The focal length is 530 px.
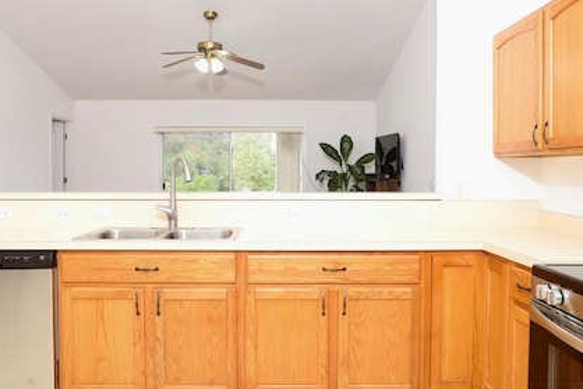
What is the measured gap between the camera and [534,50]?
2489 mm

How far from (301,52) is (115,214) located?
155 inches

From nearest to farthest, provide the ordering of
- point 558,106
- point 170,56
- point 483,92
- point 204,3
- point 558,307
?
point 558,307
point 558,106
point 483,92
point 204,3
point 170,56

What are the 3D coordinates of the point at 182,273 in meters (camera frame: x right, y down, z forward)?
(-0.51, 0.37, 2.48)

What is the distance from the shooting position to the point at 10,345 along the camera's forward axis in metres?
2.45

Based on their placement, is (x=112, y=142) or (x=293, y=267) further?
(x=112, y=142)

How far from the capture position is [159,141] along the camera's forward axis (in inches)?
312

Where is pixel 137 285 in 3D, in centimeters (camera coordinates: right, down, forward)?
(-71, 42, 247)

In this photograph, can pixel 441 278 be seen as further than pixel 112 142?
No

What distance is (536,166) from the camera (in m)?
3.00

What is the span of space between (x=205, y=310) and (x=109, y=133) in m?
5.99

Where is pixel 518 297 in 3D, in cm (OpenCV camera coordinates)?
(93, 42, 220)

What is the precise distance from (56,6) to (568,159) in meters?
4.88

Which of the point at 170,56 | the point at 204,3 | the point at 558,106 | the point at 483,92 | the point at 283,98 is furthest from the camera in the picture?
the point at 283,98

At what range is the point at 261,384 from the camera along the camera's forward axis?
98.8 inches

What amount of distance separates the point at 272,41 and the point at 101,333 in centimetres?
438

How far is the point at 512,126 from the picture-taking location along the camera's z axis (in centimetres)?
271

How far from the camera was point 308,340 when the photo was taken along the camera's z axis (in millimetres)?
2494

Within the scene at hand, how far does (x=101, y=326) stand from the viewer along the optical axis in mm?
2479

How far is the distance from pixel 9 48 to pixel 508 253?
226 inches

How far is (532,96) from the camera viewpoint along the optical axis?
2.52m

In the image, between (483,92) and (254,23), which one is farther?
(254,23)

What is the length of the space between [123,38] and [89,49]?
0.54 m
